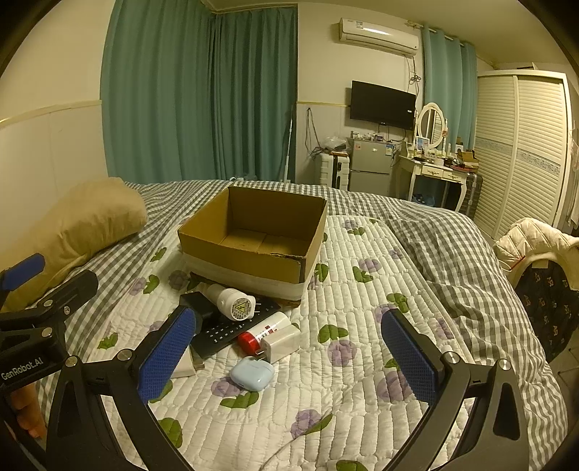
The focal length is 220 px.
how far behind the point at (441, 317), depth-wise, is the point at (440, 108)? My estimate is 1524 millimetres.
Which of these two is further from the camera: the point at (151, 158), the point at (205, 212)? The point at (151, 158) lies farther out.
I want to know how far the point at (304, 370) is from the camera. It's roughly 260 millimetres from the lens.
